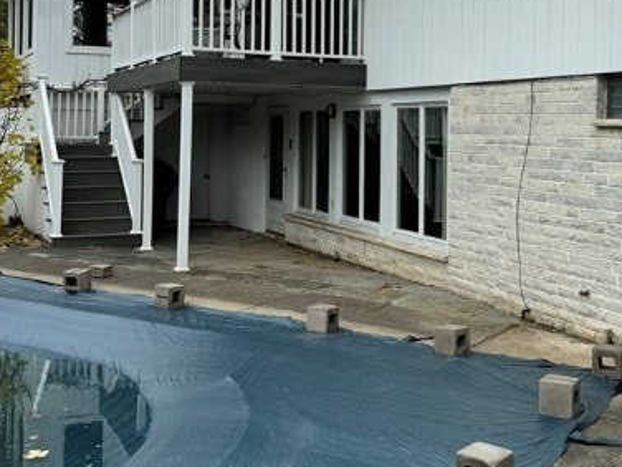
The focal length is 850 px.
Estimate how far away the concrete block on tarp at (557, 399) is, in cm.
526.6
